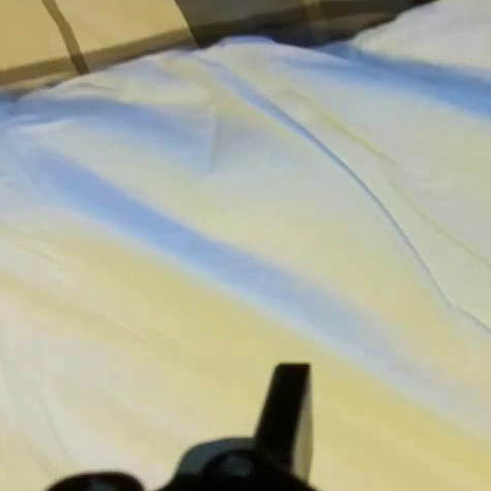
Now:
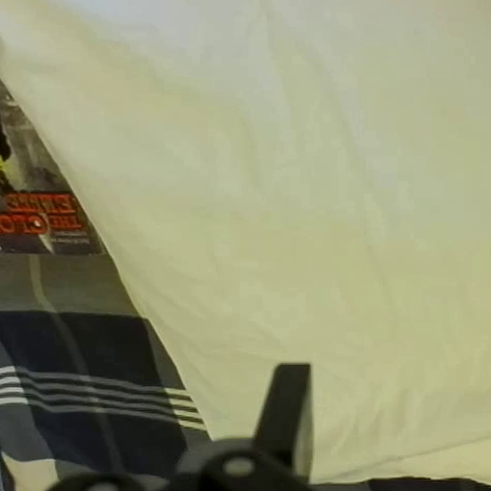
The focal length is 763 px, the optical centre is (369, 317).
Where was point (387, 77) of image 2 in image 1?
[408, 415]
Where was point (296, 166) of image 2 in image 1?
[339, 468]
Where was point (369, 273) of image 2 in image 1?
out of view
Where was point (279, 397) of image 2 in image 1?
on the gripper
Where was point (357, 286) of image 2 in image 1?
out of view
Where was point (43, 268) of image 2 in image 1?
out of view
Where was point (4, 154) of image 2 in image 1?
hidden
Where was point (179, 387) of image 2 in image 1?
out of view
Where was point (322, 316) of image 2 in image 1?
out of view
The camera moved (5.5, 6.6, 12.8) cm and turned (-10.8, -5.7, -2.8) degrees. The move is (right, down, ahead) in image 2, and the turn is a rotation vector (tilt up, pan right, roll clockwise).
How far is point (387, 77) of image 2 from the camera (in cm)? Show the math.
Same point in image 1: (408, 415)
Lens distortion: small
With the camera's turn undone = (408, 415) rotated by (10.8, 5.7, 2.8) degrees = (483, 274)
Disparity in y = 274 - 77 = 197 px
Pixels from centre = 274 - 317 = -43 px
Depth = (focal length * move down - pixels from centre * move ahead) / disparity = (763 * 6.6 - (-43) * 12.8) / 197 = (5035.8 - (-550.4)) / 197 = 5586.2 / 197 = 28.4 cm
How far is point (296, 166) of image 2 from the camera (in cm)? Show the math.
Same point in image 1: (339, 468)
Lens distortion: small
With the camera's turn undone = (339, 468) rotated by (10.8, 5.7, 2.8) degrees = (411, 322)
Disparity in y = 322 - 166 = 156 px
Pixels from centre = 322 - 317 = 5 px
Depth = (focal length * move down - pixels from centre * move ahead) / disparity = (763 * 6.6 - 5 * 12.8) / 156 = (5035.8 - 64) / 156 = 4971.8 / 156 = 31.9 cm
